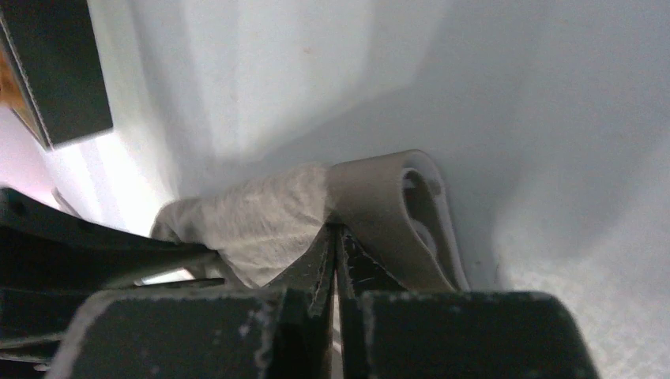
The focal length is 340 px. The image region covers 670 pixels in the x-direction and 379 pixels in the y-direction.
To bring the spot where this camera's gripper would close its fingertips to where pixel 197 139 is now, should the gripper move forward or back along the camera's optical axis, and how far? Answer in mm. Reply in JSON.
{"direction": "forward", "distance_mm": 53}

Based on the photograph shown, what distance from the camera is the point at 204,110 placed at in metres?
0.184

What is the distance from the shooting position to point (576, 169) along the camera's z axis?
0.085m

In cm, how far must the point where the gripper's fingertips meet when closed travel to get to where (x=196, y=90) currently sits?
10.7

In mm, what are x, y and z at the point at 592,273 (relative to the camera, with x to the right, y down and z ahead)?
(71, 23, 94)

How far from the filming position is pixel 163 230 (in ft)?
0.801

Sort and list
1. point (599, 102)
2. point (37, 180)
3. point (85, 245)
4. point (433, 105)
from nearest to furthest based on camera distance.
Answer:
point (599, 102)
point (433, 105)
point (85, 245)
point (37, 180)

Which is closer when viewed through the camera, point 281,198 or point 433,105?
point 433,105

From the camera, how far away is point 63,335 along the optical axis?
0.470 feet

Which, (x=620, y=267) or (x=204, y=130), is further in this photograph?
(x=204, y=130)

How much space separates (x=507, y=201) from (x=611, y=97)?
0.036 metres

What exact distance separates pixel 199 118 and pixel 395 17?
133 millimetres

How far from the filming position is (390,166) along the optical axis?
0.109m

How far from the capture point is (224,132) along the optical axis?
0.591 ft

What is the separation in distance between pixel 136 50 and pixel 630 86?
233mm

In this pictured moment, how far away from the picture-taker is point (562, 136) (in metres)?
0.084

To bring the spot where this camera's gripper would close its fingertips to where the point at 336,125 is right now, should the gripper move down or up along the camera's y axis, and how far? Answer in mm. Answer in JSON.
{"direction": "up", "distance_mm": 42}

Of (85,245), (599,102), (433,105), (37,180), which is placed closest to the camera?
(599,102)

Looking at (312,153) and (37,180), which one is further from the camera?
(37,180)

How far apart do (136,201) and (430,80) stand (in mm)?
334

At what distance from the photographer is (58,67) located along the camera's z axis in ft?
0.730

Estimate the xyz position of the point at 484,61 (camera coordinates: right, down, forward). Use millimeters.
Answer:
(38, -34, 88)

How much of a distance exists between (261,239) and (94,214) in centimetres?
46.6

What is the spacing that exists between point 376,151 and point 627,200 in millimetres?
72

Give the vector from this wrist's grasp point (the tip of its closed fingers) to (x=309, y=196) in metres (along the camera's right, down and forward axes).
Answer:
(-0.012, -0.015, -0.005)

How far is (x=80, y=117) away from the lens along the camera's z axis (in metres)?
0.254

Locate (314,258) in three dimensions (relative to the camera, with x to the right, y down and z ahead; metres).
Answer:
(-0.007, 0.020, 0.101)
